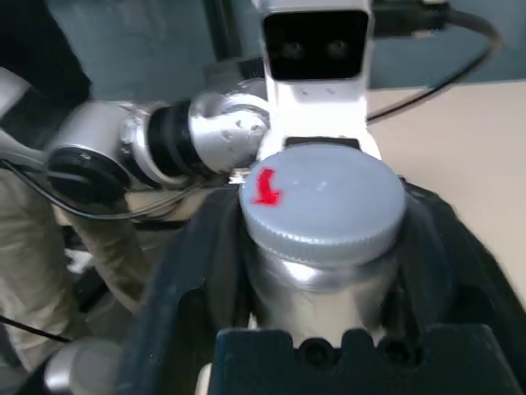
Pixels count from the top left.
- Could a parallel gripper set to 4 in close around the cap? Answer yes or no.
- yes
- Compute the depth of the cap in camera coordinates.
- About 4.2 in.
